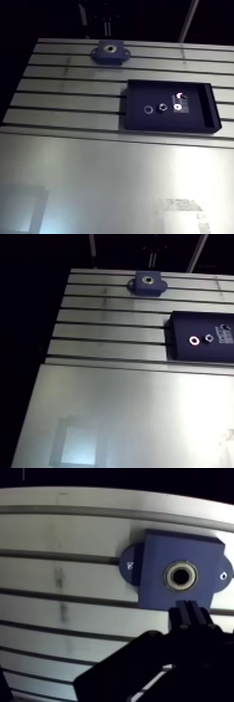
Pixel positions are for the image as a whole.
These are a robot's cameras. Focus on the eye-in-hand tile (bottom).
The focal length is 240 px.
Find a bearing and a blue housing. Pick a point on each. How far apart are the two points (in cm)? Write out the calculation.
Bearing: at (181, 575), depth: about 22.6 cm
Blue housing: at (156, 561), depth: about 21.9 cm
Difference across the image: about 2.7 cm
Depth difference = 22.6 - 21.9 = 0.7 cm
Distance = sqrt(difference across the image^2 + depth difference^2) = sqrt(2.7^2 + 0.7^2) = 2.8 cm
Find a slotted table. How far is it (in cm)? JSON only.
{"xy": [38, 542], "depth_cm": 23.3}
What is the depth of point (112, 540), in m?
0.235
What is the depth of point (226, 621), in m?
0.280
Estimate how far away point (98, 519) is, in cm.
22.4
